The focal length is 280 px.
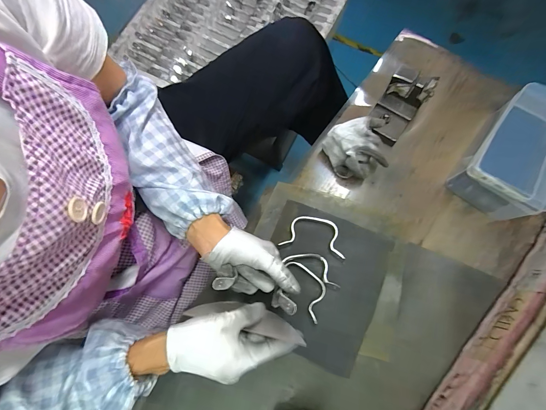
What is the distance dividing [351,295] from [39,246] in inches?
14.15

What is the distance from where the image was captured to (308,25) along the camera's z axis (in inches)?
17.56

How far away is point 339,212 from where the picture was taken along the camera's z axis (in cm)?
44.1

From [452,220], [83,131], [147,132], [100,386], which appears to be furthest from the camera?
[452,220]

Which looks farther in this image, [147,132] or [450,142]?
[450,142]

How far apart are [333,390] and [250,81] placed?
507mm

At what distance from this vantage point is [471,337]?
38.4cm

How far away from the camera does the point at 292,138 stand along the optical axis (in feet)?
3.968

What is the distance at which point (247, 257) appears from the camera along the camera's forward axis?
332mm

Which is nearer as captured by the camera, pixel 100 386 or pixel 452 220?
pixel 100 386

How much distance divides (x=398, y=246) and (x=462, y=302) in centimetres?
11.3

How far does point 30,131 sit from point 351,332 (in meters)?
0.400

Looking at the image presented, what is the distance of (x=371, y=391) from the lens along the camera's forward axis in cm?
38.6

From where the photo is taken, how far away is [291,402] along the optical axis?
1.248 ft

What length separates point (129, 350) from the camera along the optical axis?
11.54 inches

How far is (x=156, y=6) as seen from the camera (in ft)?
2.849

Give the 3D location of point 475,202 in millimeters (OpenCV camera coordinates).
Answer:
(321, -4, 436)

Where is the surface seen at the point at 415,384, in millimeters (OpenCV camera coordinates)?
(197, 248, 381)

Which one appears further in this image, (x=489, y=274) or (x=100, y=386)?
(x=489, y=274)

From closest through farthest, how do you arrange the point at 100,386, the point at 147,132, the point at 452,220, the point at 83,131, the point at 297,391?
the point at 83,131
the point at 100,386
the point at 147,132
the point at 297,391
the point at 452,220

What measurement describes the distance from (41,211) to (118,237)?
0.347ft

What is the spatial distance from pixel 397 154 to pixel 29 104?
0.475 m

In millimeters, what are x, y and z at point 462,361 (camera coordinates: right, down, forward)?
(250, 205, 362)
